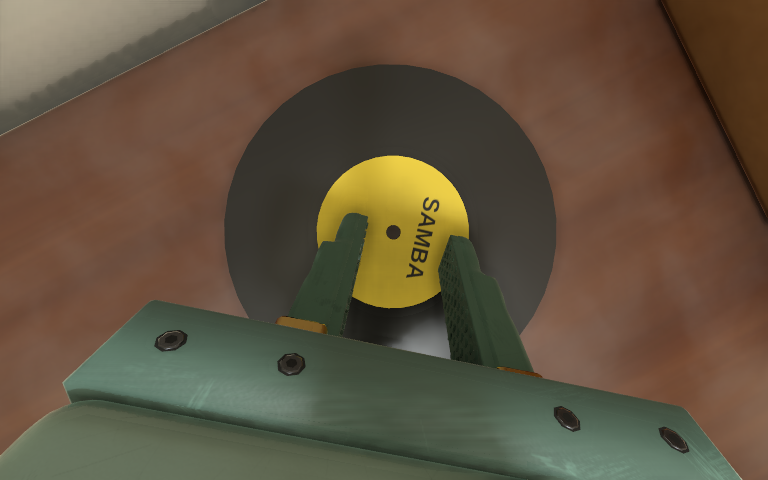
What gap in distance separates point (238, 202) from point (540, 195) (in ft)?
0.520

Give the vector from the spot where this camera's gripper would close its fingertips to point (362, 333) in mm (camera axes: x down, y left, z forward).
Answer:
(48, 21, 21)

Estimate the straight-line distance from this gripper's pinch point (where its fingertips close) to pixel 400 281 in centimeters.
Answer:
2.9

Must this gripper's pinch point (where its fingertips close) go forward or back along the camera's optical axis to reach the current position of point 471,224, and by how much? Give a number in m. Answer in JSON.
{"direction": "forward", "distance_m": 0.022}

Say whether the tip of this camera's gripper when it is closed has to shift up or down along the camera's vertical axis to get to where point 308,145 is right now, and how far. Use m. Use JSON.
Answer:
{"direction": "up", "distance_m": 0.051}

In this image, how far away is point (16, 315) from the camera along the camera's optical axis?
0.554ft

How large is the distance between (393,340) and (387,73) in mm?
140

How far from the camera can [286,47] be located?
0.171m

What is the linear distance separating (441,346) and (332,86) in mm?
148

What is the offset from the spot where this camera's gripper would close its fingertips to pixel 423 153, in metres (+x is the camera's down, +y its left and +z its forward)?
(-0.047, -0.011, 0.020)

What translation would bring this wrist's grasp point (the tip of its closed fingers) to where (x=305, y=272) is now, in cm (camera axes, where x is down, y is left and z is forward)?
(1.5, 5.0, 1.9)

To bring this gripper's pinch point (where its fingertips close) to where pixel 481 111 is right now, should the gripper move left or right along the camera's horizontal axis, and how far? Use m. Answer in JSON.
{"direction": "right", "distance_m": 0.042}

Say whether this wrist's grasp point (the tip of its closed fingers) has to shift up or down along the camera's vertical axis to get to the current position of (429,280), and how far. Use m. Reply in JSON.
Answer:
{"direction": "down", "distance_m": 0.020}

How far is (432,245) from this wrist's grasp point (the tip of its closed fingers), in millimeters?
27

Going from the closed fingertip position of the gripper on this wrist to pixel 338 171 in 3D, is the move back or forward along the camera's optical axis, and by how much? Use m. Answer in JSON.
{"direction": "forward", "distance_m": 0.019}

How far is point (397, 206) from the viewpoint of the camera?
0.566 ft

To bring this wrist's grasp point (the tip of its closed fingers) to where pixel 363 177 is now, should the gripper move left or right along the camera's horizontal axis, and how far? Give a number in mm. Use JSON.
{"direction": "left", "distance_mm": 20}

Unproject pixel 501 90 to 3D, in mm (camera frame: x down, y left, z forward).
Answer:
(-80, -63, 176)

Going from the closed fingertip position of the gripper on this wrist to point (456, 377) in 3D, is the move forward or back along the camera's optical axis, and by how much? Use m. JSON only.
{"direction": "back", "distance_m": 0.090}

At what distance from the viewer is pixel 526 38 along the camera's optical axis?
0.176m
